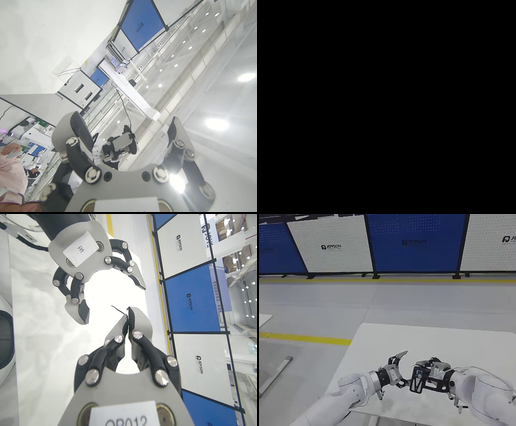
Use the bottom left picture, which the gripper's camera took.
Now determine: the spot at pixel (218, 372) or the spot at pixel (112, 279), which is farther from the camera? Answer: I think the spot at pixel (218, 372).
hey which is further back, the spot at pixel (144, 259) or the spot at pixel (164, 365) Answer: The spot at pixel (144, 259) lies farther out.
Along the viewing direction, how far away is the spot at pixel (164, 308) in m? Answer: About 2.02 m from the camera.
Need depth of the spot at pixel (57, 358) from the camera. (in m) Answer: Around 0.25 m.
Let me check the distance from the spot at pixel (112, 279) to the spot at pixel (144, 259). (in m) Answer: Best guess: 1.65 m.
What distance separates the spot at pixel (164, 308) from the spot at pixel (57, 358) in m? Answer: Around 1.99 m, point to point.
Estimate depth: the spot at pixel (177, 305). (in m) Answer: Roughly 1.86 m from the viewpoint.
